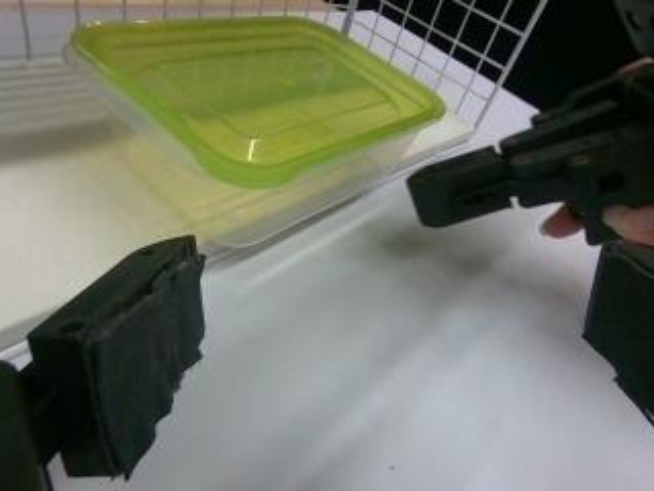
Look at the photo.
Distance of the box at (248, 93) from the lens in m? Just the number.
0.225
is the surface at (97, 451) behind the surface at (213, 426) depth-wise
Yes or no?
no
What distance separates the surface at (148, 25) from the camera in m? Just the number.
0.200
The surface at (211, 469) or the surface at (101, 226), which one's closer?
surface at (211, 469)
